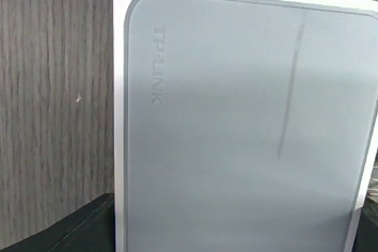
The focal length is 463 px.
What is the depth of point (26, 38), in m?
0.141
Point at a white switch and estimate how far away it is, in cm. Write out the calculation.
Location: (254, 147)
Endpoints: (113, 144), (375, 156)
Size in the image = √((375 − 113)² + (156 − 144)²) = 262 px
Actual size ≈ 7.0 cm
Distance = focal length × actual size ÷ size in the image = 463 × 7.0 ÷ 262 = 12.4 cm
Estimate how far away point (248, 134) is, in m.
0.121
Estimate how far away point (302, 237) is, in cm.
13.3
